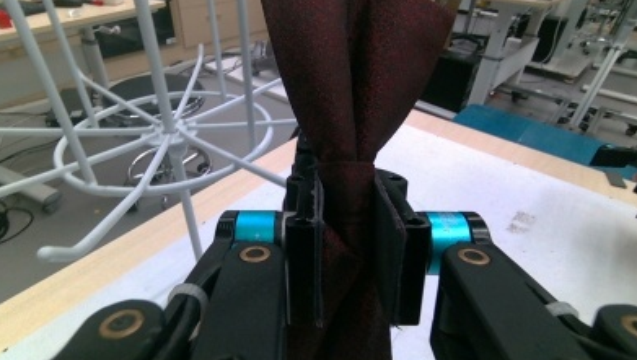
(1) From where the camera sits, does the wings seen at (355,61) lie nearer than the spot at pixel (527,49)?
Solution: yes
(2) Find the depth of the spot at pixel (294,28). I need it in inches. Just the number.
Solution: 3.5
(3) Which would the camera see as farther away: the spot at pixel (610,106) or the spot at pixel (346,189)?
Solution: spot at pixel (610,106)
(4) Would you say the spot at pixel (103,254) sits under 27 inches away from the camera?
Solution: yes
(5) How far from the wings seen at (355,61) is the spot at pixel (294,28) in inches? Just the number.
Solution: 0.8
